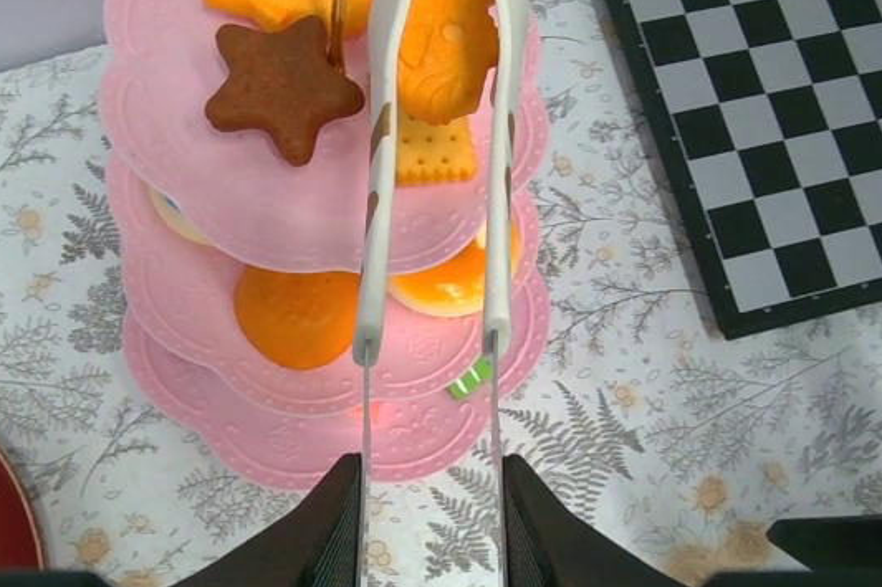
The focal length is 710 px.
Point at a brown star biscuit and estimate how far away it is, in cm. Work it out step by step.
Pixel: (282, 96)
Edge pixels: (278, 149), (298, 20)
Size in the image = √((298 − 278)² + (149 − 20)²) = 131 px
Actual size ≈ 4.3 cm
Distance from the camera = focal length × actual size ÷ size in the image = 710 × 4.3 ÷ 131 = 23.3 cm
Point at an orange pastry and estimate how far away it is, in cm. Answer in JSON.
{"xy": [297, 308], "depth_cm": 31.8}
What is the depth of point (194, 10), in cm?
24.0
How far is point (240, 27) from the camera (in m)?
0.231
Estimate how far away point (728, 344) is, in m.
0.468
